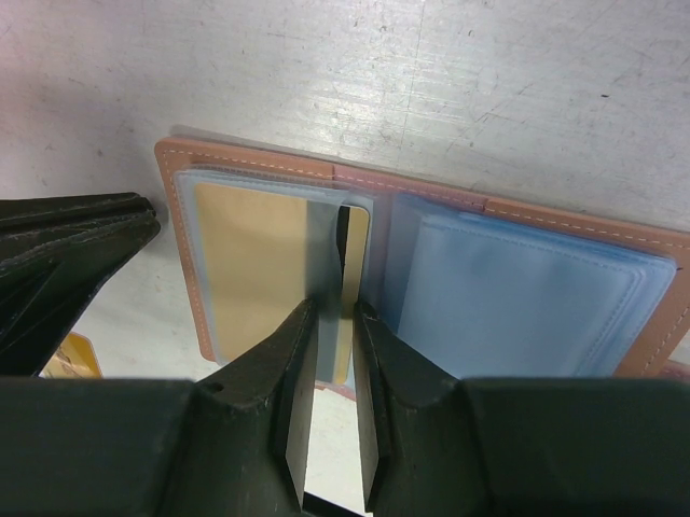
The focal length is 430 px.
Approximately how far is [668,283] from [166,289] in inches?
6.94

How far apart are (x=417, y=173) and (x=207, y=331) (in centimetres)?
11.9

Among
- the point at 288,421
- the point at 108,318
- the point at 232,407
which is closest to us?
the point at 232,407

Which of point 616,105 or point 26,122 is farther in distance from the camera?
point 26,122

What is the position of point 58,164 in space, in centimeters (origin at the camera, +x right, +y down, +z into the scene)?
(-10.9, -3.6, 16.1)

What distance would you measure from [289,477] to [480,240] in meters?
0.072

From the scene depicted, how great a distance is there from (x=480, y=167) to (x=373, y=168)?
0.029m

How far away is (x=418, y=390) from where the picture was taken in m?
0.073

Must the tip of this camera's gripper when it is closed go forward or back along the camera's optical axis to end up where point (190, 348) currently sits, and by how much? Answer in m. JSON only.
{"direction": "forward", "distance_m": 0.056}

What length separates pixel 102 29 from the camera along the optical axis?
12.2 cm

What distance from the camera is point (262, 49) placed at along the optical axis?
0.362 feet

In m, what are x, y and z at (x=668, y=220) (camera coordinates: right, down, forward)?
(0.079, -0.009, 0.101)

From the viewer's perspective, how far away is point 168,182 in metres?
0.146

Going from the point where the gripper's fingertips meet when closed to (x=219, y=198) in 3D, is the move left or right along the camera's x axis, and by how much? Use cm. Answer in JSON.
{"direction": "left", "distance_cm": 3.6}

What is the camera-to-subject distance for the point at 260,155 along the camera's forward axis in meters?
0.127

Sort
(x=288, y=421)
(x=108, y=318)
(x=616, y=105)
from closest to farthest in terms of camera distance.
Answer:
(x=288, y=421), (x=616, y=105), (x=108, y=318)

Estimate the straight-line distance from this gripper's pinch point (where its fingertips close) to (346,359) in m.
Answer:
0.023

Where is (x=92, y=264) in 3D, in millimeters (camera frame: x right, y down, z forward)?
(-83, 2, 139)

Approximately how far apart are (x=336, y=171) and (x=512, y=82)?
5.0cm

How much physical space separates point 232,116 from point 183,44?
0.074 ft

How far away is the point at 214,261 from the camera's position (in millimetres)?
152

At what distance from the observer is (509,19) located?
8.9cm

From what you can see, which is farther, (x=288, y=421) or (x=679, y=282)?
(x=679, y=282)

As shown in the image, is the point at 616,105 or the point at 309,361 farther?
the point at 309,361

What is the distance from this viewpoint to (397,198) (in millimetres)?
119

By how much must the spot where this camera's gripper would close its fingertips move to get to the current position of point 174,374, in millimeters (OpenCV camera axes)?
(-87, 44, 76)

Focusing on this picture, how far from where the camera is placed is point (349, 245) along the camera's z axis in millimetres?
130
